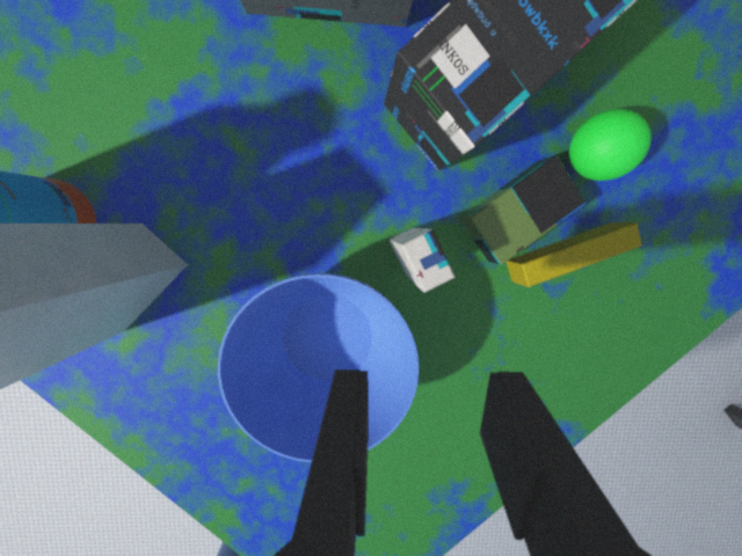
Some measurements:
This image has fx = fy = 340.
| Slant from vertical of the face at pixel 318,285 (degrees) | 30 |
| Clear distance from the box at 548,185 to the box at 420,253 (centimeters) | 3 |
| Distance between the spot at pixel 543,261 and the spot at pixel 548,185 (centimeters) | 5 |
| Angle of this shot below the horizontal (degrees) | 80 |
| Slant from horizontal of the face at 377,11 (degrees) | 90 |
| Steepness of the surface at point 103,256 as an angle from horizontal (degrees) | 90 |
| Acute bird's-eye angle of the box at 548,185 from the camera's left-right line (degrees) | 36 |
